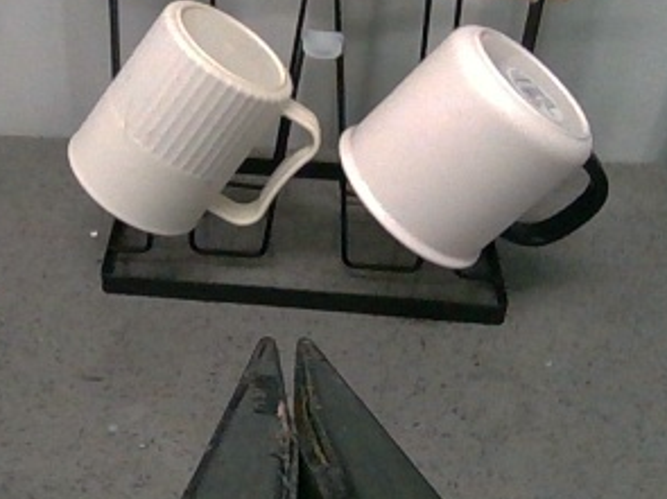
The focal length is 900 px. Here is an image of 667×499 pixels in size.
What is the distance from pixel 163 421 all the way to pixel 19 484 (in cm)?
7.4

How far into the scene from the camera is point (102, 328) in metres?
0.481

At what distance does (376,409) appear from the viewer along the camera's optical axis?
18.08 inches

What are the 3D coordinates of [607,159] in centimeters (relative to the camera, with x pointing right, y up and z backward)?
(19.6, 6.8, -69.1)

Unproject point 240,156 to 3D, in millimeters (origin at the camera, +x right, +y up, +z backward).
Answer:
(-47, 47, -449)

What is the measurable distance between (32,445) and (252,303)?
14.7cm

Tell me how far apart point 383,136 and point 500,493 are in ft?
0.561

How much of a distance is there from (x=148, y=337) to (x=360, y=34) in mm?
218

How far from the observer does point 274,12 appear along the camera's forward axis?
19.71 inches

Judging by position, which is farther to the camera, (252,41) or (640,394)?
(640,394)

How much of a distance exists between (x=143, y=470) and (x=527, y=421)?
18.8 cm

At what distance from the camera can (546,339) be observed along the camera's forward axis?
20.21 inches

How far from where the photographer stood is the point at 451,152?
1.392 ft

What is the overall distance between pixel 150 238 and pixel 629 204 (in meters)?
0.318

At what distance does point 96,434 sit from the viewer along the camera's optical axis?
0.425m

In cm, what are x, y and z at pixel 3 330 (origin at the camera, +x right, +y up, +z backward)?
(-17.7, -4.5, -47.0)

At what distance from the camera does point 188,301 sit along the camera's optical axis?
505mm

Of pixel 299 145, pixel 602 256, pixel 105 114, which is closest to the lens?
pixel 105 114

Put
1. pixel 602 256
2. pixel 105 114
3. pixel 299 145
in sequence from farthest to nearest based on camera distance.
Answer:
1. pixel 602 256
2. pixel 299 145
3. pixel 105 114

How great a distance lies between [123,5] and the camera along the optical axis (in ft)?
1.571

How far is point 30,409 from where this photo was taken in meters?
0.431
